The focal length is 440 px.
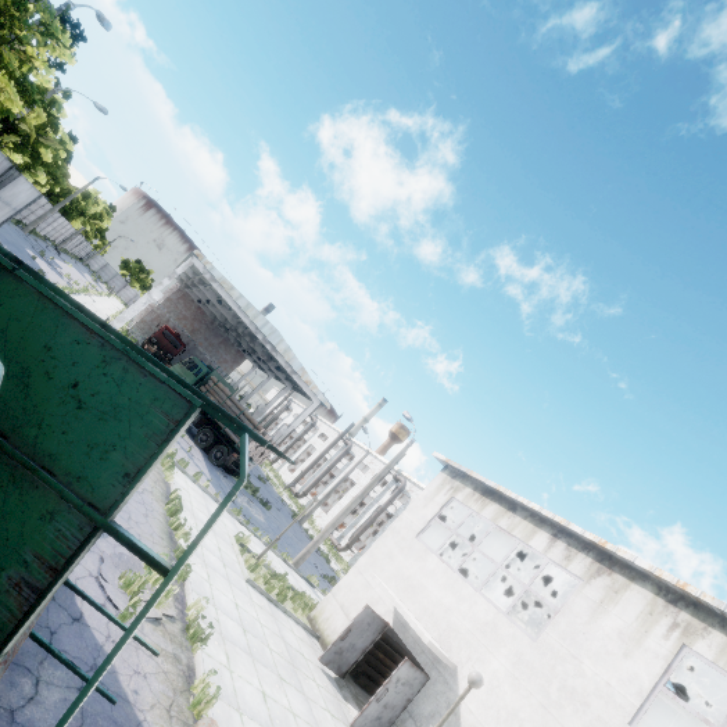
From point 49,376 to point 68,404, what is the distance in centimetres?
17

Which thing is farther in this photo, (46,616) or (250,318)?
(250,318)

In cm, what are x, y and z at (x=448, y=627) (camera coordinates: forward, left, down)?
(1296, -247, 779)

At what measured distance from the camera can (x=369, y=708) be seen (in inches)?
447

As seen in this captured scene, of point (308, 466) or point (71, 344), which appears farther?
point (308, 466)

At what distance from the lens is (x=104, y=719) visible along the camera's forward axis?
202 inches

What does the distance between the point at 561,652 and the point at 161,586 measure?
12353 millimetres

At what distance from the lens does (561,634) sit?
1122 centimetres

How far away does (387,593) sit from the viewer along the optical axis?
13240 millimetres

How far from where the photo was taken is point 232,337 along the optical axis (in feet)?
161

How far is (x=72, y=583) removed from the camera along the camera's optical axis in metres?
6.31

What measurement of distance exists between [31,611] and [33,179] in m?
62.6

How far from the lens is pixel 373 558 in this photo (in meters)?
16.7

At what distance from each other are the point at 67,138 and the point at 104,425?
57.1 meters

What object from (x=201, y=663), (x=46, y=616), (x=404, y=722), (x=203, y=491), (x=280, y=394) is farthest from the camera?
(x=280, y=394)

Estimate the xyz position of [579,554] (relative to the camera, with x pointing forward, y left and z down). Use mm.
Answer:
(12522, -5961, 5341)

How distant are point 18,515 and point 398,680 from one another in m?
12.8

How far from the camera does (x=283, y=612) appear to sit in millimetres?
14503

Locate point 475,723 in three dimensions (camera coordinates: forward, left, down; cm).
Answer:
(1074, -269, 881)

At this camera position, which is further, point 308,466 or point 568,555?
point 308,466

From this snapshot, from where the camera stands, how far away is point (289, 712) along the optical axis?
924 centimetres

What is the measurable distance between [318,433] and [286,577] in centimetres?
5219

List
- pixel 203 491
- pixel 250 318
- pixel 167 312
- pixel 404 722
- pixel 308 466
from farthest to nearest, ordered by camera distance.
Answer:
pixel 308 466 > pixel 167 312 > pixel 250 318 > pixel 203 491 > pixel 404 722
